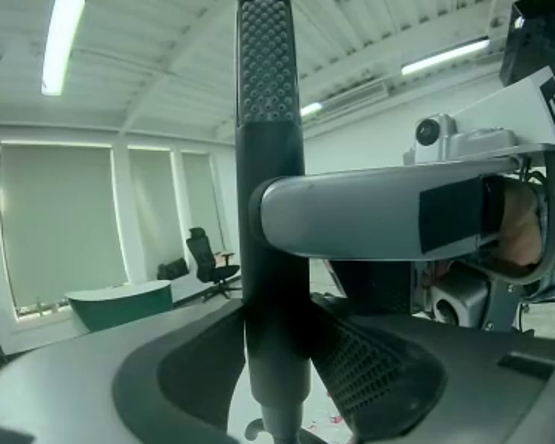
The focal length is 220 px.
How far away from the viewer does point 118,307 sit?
2.19m

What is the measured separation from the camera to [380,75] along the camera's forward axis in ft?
9.50

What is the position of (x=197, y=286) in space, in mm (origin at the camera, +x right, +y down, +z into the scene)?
(-1386, 1162, 3797)

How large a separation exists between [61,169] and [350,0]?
13.482ft

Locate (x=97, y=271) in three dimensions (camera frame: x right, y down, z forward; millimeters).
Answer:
(-2570, 815, 2728)

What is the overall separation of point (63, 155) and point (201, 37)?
2.64 m

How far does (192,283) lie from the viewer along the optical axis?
3743 mm

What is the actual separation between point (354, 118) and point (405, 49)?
1687 millimetres

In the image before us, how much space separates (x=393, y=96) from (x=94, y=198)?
200.74 inches

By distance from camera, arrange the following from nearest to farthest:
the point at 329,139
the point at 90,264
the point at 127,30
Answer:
the point at 127,30
the point at 90,264
the point at 329,139

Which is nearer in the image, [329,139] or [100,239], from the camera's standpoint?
[100,239]

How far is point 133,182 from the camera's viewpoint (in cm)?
316.6

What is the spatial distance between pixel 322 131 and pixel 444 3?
9.612 feet

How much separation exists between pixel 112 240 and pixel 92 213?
492mm

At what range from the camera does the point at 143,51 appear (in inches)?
64.49

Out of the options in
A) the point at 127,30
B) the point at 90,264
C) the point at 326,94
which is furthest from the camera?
the point at 326,94

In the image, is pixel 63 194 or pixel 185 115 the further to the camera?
pixel 185 115

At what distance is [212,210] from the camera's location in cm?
432.5

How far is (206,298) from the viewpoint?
3641mm

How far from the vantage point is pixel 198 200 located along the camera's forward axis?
13.463ft

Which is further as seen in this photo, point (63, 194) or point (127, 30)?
point (63, 194)

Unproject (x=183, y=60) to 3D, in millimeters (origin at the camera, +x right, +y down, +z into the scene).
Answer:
(-931, -1570, 1744)

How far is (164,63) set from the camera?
6.046 ft
